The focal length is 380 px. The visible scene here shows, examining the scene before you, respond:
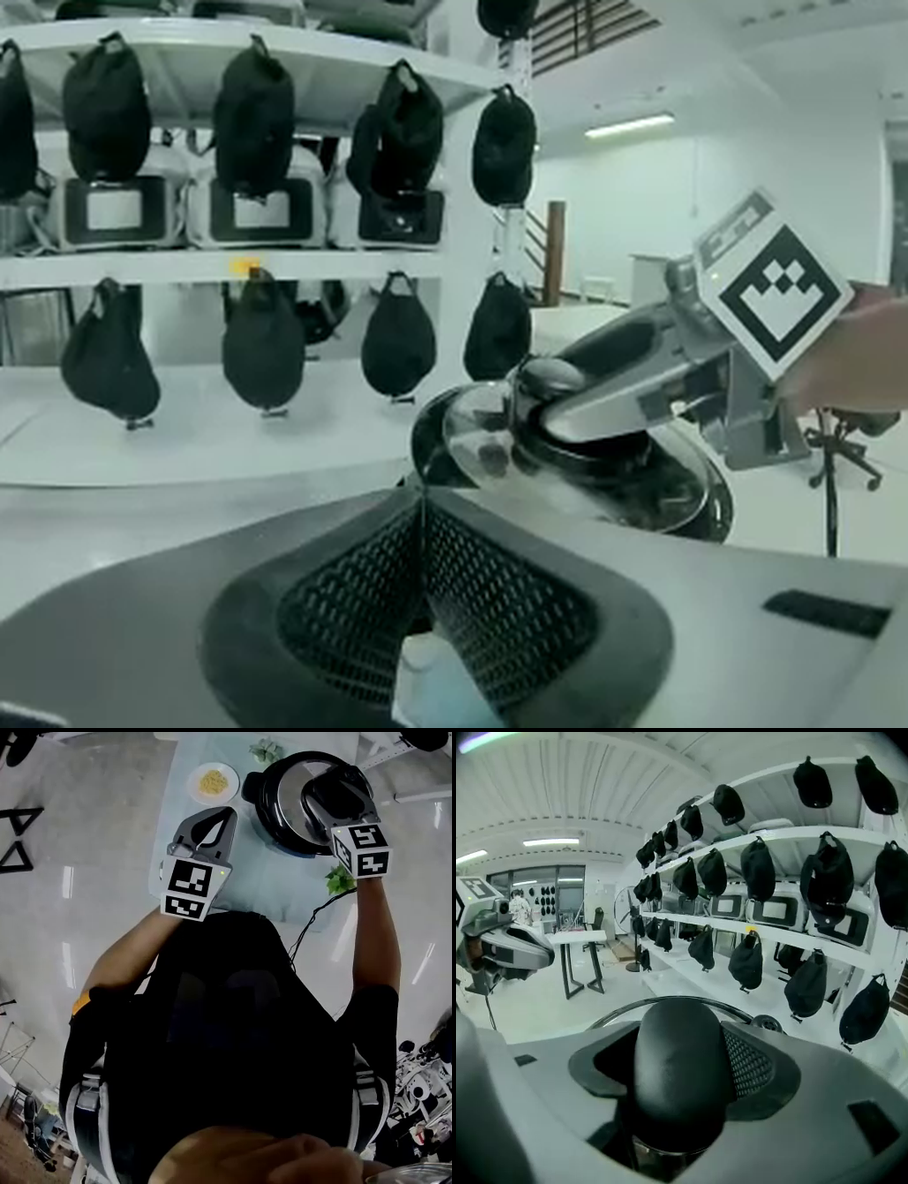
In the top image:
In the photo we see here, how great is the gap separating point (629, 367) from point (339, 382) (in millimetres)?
1016

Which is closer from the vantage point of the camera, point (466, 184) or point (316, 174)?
point (316, 174)

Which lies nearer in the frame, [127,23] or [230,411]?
[127,23]

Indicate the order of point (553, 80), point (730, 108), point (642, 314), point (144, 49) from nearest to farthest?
1. point (642, 314)
2. point (144, 49)
3. point (730, 108)
4. point (553, 80)

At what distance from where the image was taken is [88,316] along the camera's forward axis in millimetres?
460

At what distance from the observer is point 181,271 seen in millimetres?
548

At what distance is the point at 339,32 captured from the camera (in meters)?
0.734

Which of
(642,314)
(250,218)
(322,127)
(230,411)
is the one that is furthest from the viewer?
(322,127)

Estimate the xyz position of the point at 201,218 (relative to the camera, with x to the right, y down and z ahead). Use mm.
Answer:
(-536, -299, 675)

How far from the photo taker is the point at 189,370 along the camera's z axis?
1053 mm

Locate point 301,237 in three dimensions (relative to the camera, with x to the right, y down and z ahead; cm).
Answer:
(-35.0, -28.4, 80.2)

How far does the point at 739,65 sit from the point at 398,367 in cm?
365.1

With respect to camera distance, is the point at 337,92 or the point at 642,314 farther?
the point at 337,92

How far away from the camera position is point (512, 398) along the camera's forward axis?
0.954 feet

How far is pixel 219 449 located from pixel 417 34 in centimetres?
147.3

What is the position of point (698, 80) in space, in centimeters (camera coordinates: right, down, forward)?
(262.7, -279.8, 298.7)

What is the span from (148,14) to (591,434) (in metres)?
1.143

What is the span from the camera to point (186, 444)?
0.707 meters

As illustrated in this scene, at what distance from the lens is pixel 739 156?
10.299 feet

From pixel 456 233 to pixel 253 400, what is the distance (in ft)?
2.240

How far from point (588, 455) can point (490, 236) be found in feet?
2.676

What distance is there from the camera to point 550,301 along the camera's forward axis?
4.210m

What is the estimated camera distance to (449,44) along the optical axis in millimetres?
1022
